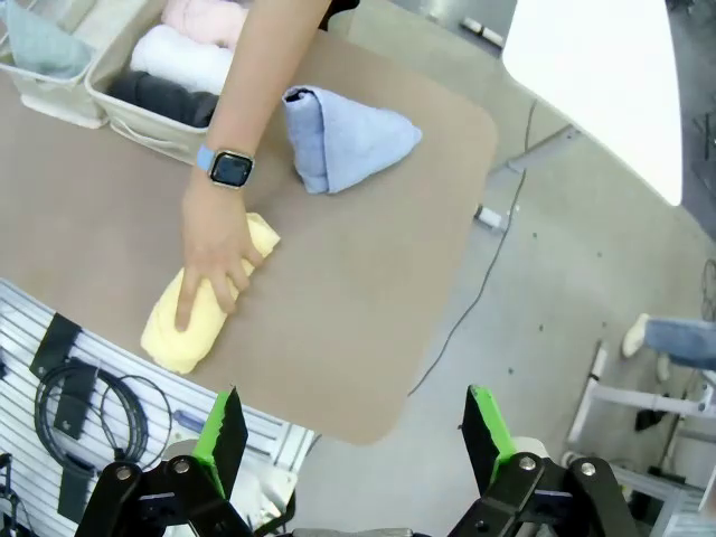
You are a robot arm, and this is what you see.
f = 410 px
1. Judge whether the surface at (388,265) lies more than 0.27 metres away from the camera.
yes
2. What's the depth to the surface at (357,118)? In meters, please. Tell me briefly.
Seen from the camera, the surface at (357,118) lies at a depth of 0.415 metres.
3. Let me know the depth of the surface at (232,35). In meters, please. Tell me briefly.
The surface at (232,35) appears at a camera distance of 0.453 metres.
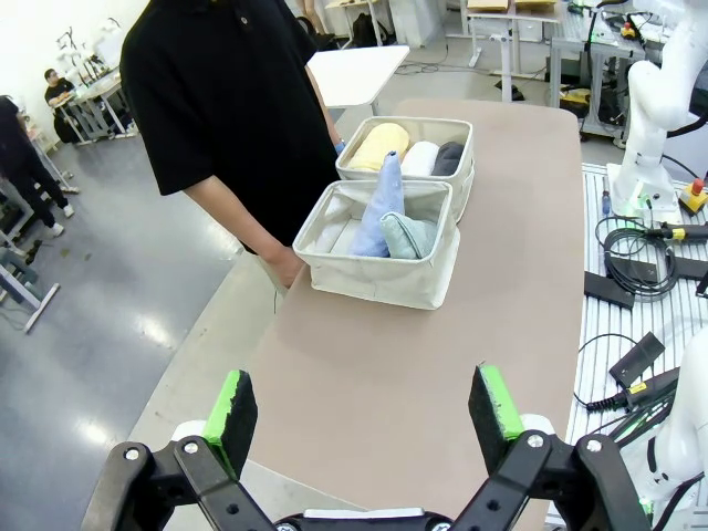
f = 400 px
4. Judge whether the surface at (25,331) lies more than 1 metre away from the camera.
yes
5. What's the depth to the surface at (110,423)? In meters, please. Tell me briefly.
Seen from the camera, the surface at (110,423) lies at a depth of 1.808 metres.
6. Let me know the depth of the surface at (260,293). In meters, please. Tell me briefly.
The surface at (260,293) appears at a camera distance of 2.142 metres.
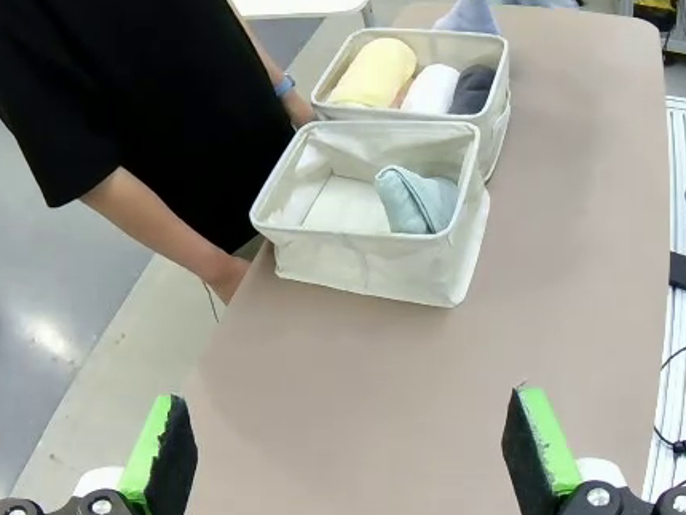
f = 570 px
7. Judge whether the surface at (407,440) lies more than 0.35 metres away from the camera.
yes
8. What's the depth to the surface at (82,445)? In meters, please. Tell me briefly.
Seen from the camera, the surface at (82,445) lies at a depth of 1.810 metres.
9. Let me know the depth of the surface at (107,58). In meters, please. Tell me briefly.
The surface at (107,58) appears at a camera distance of 0.658 metres.
